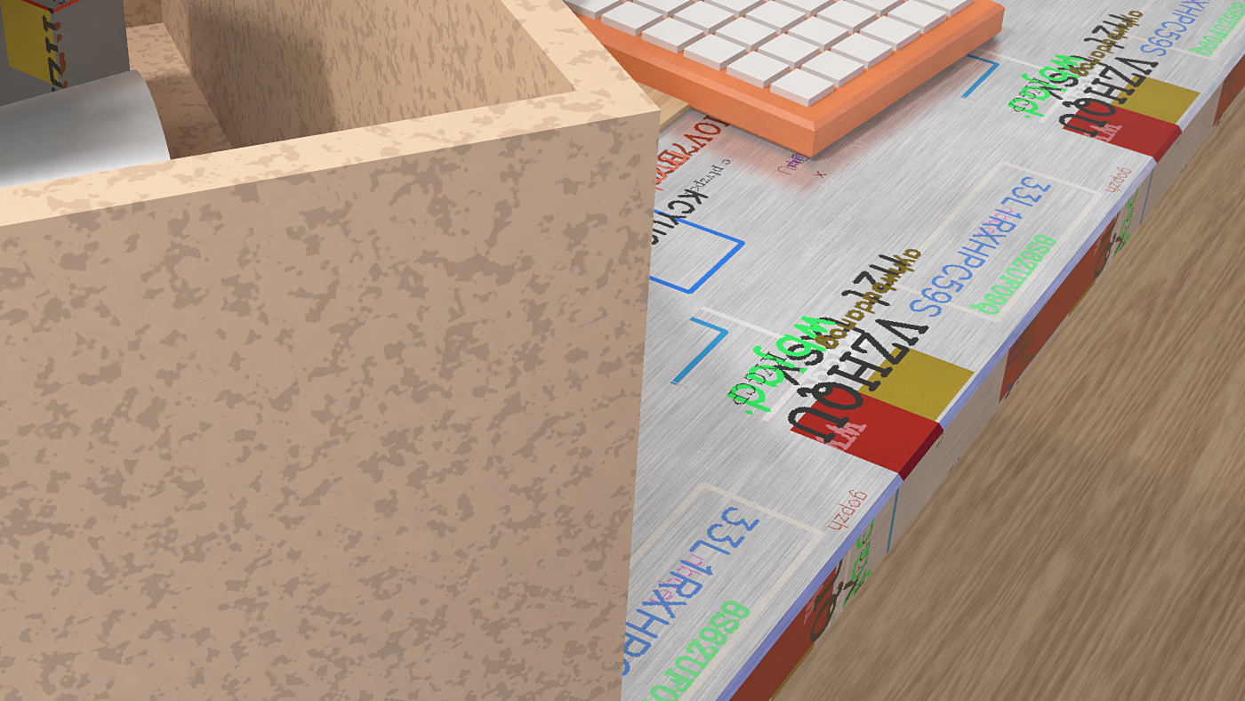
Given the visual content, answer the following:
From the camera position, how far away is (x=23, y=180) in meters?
0.559

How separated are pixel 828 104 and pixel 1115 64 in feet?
0.442

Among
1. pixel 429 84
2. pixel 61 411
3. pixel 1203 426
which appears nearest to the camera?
pixel 61 411

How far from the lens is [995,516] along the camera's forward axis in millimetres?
1766

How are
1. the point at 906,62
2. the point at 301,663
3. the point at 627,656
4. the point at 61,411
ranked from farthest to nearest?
the point at 906,62
the point at 627,656
the point at 301,663
the point at 61,411

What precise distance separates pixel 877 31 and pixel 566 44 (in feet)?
1.228

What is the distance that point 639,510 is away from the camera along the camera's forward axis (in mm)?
552

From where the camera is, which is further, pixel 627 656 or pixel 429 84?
pixel 627 656

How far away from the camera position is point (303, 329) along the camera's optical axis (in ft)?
1.219

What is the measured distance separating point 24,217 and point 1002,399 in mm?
374

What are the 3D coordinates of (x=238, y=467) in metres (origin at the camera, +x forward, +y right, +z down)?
(0.383, -0.072, 0.022)

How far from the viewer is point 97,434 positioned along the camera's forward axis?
36.6cm

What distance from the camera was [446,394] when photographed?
394 millimetres

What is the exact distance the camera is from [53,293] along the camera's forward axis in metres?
0.346

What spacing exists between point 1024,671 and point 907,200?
3.277 feet

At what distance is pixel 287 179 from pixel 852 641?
132.7cm

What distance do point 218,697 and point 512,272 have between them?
109 mm

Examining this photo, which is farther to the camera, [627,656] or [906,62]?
[906,62]

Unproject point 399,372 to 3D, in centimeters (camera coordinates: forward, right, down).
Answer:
(38.6, -4.2, 0.4)

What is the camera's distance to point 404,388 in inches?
15.31

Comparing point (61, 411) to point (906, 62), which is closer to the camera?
point (61, 411)

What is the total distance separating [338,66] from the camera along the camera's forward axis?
21.12 inches

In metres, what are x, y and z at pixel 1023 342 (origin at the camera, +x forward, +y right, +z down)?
(0.637, 0.125, -0.003)
